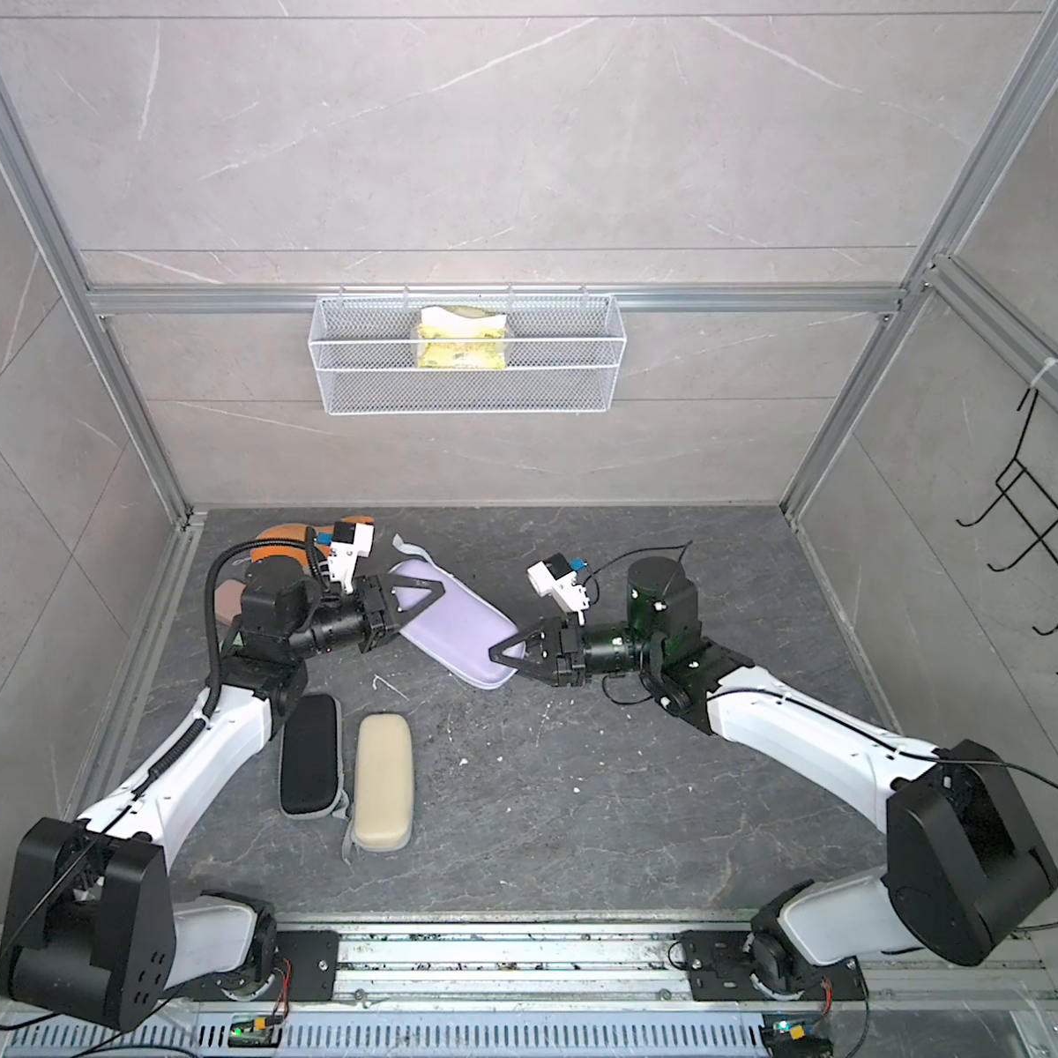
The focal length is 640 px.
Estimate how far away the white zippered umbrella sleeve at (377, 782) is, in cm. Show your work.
Real size: about 18.2 cm
Endpoints: (377, 712), (377, 853)
Apparent size = 853 - 712 = 141 px
Distance from the camera = focal length * real size / apparent size = 640 * 18.2 / 141 = 82.6 cm
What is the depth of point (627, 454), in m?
1.169
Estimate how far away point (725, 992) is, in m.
0.732
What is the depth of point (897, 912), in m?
0.476
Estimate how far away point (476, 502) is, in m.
1.260
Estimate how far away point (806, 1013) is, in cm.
73.6
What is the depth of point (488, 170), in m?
0.813
